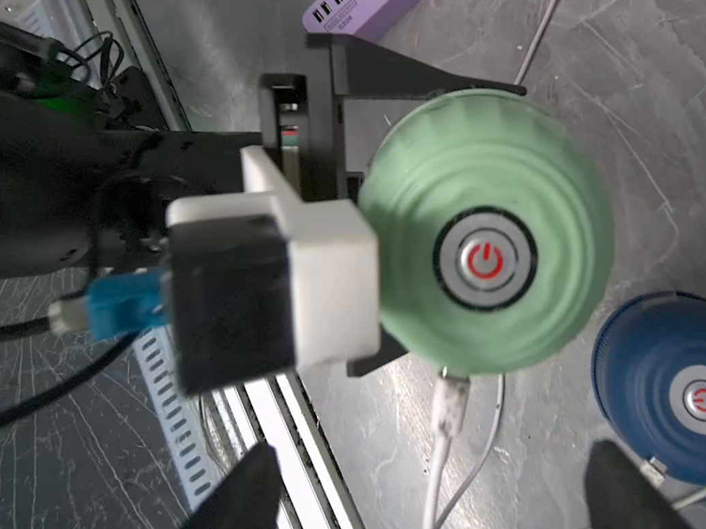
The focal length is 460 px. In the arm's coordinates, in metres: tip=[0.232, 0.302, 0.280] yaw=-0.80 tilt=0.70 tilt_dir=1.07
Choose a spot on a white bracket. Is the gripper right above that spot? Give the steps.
White bracket: pixel (331, 262)
Going straight down, the gripper lands at: (504, 351)
Gap right in the picture ≈ -0.022 m
Gap up in the picture ≈ 0.039 m
Picture right, in the arm's axes = (cos(yaw), sin(yaw)) = (cos(-0.80), sin(-0.80)) = (0.697, -0.717)
Picture up, in the arm's axes = (-sin(yaw), cos(yaw)) = (0.717, 0.697)
Move = gap right × picture right + gap up × picture up = -0.022 × (0.697, -0.717) + 0.039 × (0.717, 0.697) = (0.013, 0.043) m
Goal = tip + move = (0.232, 0.302) + (0.013, 0.043) = (0.245, 0.345) m
Distance to move = √(0.013² + 0.043²) = 0.045 m
Lined up (within 0.02 m)? 0.045 ≥ 0.02, so no
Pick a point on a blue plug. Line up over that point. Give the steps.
Blue plug: pixel (122, 305)
Going straight down, the gripper lands at: (504, 351)
Gap right in the picture ≈ -0.067 m
Gap up in the picture ≈ 0.030 m
Picture right, in the arm's axes = (cos(yaw), sin(yaw)) = (cos(-0.80), sin(-0.80)) = (0.697, -0.717)
Picture up, in the arm's axes = (-sin(yaw), cos(yaw)) = (0.717, 0.697)
Move = gap right × picture right + gap up × picture up = -0.067 × (0.697, -0.717) + 0.030 × (0.717, 0.697) = (-0.025, 0.069) m
Goal = tip + move = (0.232, 0.302) + (-0.025, 0.069) = (0.207, 0.371) m
Distance to move = √((-0.025)² + 0.069²) = 0.073 m
Lined up before moving (within 0.02 m)? 0.073 ≥ 0.02, so no
